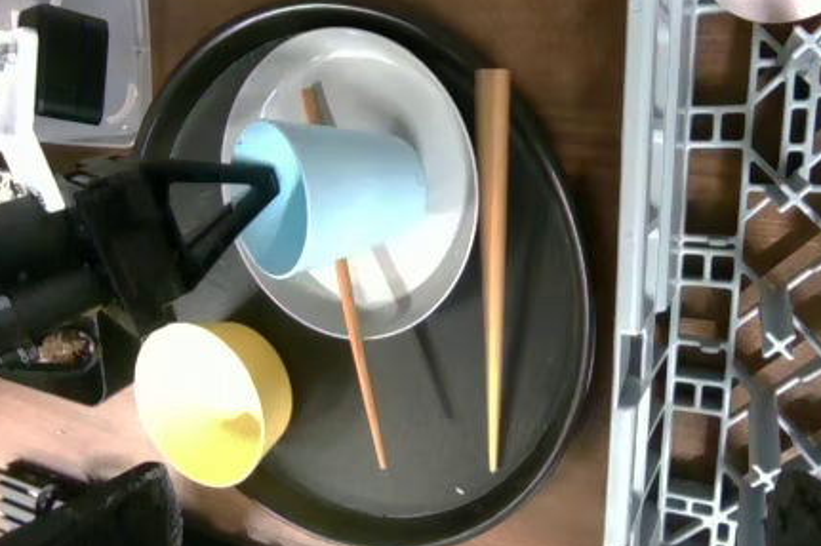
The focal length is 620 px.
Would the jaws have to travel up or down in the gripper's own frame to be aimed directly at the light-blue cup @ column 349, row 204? Go down.
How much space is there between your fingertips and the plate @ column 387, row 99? Estimated at 31.1 centimetres.
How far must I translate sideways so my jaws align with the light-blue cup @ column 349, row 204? For the light-blue cup @ column 349, row 204: 6.2 centimetres left.
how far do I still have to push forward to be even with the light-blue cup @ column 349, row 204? Still 22.8 centimetres.
